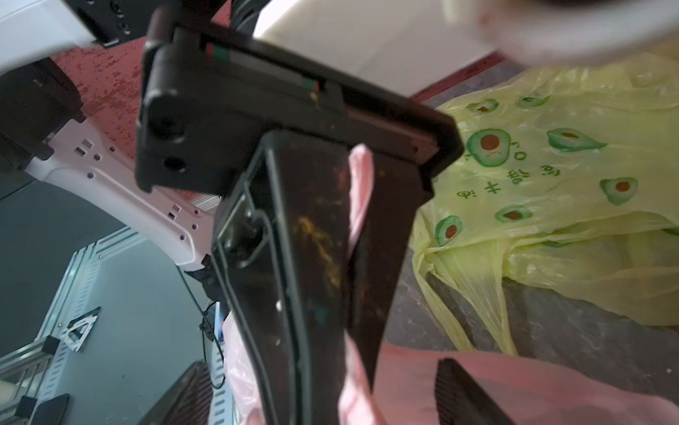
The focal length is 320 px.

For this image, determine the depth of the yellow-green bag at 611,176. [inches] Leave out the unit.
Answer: 15.3
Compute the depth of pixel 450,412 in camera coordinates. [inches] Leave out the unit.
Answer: 3.5
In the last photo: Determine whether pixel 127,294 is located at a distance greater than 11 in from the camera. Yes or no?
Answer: yes
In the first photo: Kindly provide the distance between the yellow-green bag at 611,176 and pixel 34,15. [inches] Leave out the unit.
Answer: 20.8
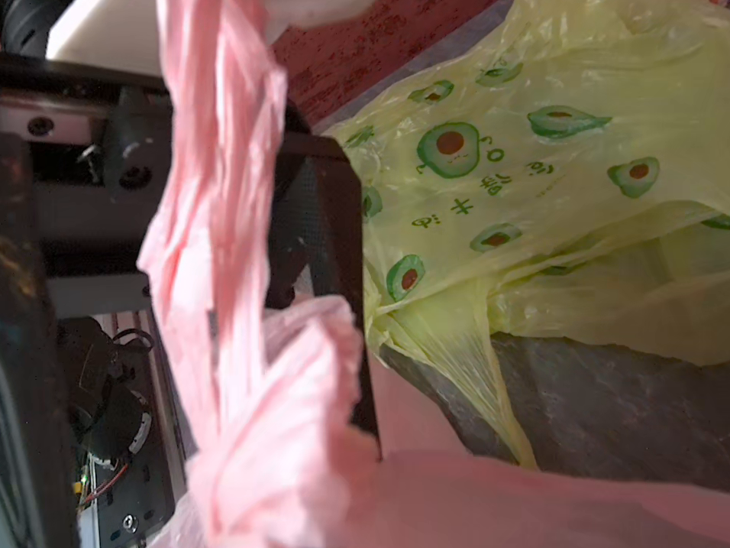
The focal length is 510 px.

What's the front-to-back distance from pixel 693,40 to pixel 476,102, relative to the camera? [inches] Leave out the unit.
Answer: 3.1
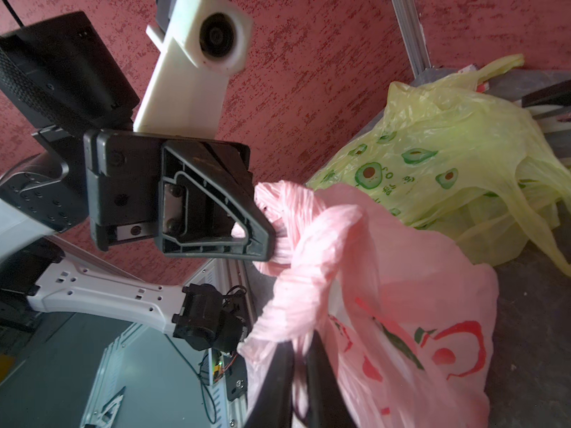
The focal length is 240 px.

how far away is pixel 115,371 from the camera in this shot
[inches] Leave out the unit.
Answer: 28.8
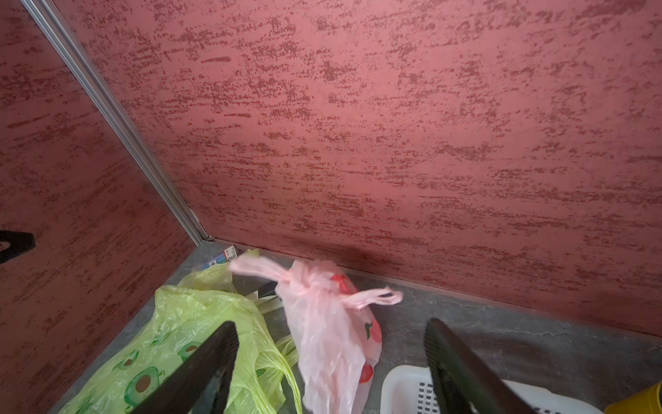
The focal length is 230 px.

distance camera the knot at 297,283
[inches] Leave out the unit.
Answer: 14.2
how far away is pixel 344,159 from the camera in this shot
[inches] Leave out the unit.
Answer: 16.1
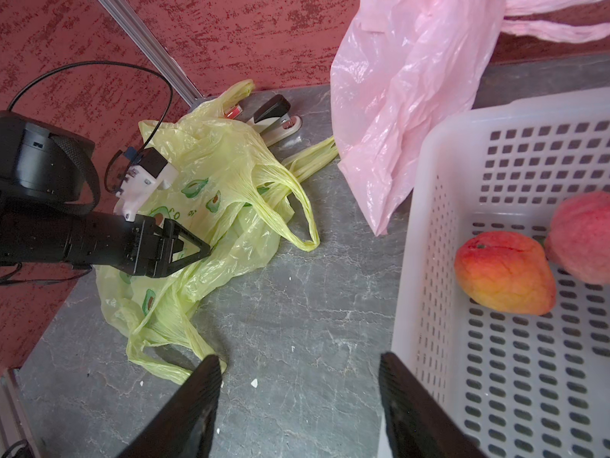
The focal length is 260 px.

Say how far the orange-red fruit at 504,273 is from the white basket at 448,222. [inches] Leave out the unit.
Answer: 2.6
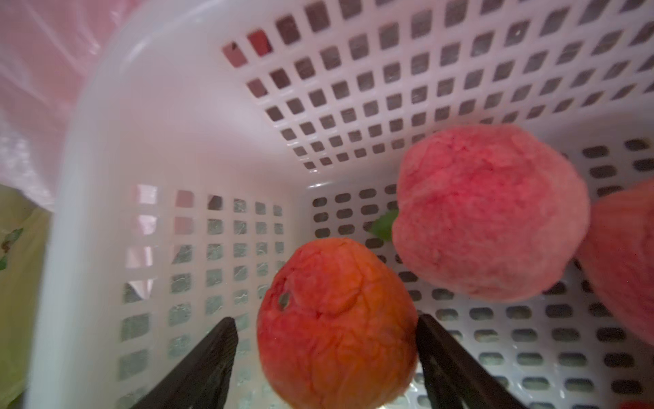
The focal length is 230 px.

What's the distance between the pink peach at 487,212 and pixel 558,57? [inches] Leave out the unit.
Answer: 2.6
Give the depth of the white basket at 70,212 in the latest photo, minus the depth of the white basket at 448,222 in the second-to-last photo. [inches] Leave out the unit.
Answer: -6.8
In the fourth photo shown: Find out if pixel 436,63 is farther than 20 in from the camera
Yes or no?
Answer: no
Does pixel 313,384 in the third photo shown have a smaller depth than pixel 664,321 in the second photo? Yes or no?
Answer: yes
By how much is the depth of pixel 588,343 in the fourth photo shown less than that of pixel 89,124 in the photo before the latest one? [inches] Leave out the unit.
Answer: 5.7
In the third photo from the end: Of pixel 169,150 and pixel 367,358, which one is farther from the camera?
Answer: pixel 169,150
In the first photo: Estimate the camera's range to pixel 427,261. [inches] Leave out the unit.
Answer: 16.9
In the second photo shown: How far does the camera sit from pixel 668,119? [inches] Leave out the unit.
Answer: 18.3
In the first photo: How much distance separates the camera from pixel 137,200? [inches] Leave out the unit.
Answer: 13.2
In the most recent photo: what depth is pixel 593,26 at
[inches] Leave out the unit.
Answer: 3.0
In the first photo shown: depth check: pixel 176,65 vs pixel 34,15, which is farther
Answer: pixel 34,15
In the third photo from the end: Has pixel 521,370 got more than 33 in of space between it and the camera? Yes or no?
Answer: no
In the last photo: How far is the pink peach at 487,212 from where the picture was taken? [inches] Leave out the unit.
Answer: 2.8
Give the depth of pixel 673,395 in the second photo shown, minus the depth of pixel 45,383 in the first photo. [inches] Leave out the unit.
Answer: -7.2
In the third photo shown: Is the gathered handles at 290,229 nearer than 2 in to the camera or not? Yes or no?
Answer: no
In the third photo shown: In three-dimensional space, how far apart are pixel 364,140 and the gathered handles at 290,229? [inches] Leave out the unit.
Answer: 18.2
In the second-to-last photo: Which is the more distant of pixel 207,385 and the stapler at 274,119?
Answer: stapler at 274,119
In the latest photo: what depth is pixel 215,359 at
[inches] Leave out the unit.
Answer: 3.0
